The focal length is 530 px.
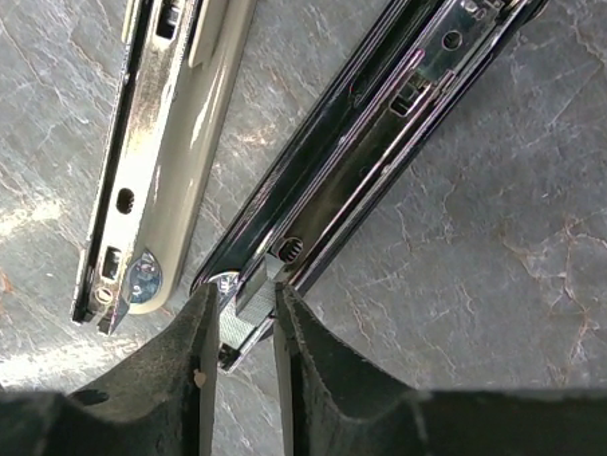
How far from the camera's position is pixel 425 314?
19.4 centimetres

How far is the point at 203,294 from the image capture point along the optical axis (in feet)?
0.439

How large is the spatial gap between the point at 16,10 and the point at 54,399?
169 millimetres

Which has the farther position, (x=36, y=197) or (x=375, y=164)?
(x=36, y=197)

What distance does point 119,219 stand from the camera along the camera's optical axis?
0.522 ft

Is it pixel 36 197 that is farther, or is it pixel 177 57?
pixel 36 197

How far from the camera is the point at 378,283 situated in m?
0.191

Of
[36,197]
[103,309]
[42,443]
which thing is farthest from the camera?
[36,197]

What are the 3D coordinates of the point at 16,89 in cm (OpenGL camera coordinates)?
(-10.0, 4.8, -17.3)

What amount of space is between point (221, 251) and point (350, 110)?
2.65 inches

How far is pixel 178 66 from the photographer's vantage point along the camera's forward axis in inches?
5.32

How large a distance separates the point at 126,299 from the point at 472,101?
12.7cm

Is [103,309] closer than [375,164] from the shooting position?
No

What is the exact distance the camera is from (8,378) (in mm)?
237

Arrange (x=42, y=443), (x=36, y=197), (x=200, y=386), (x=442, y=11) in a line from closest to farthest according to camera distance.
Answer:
(x=42, y=443), (x=200, y=386), (x=442, y=11), (x=36, y=197)

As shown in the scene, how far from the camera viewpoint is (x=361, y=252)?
0.186m

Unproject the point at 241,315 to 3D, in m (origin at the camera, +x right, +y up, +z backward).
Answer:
(-0.020, -0.029, -0.171)

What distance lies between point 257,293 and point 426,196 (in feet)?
0.206

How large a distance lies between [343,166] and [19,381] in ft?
0.640

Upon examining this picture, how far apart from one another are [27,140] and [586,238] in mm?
193

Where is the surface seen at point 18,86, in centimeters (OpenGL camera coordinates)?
(-9.9, 4.9, -17.2)

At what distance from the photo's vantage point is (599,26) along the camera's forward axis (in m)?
0.148

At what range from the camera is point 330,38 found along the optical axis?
0.511ft
